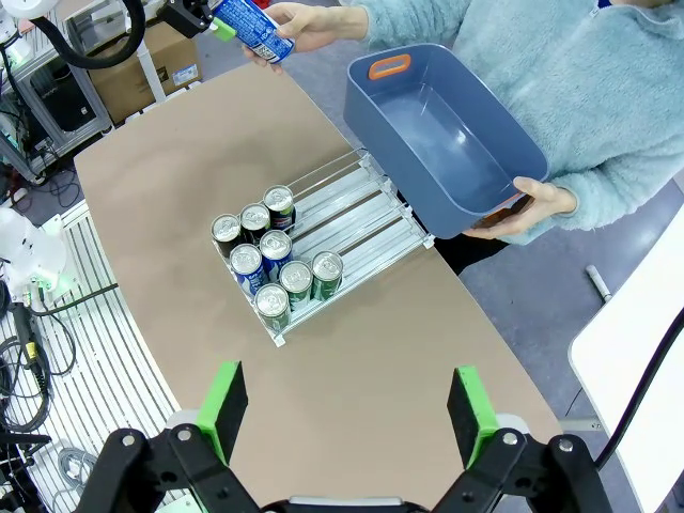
Operator: distance camera the dark blue bin at (449, 138)
[inches] A rough figure will do.
Robot: Its depth is about 23 inches.
Operator: Measure how much further back pixel (92, 90) is relative to pixel (452, 315). [inches] A rough figure will do.
Robot: About 28 inches further away.
Operator: How far into the scene is pixel (300, 35), counting from the camera, in inches? A rough figure will do.
Robot: 20 inches or so.
Operator: quick q: pixel (631, 298) under 67 inches from the cam?
Robot: yes
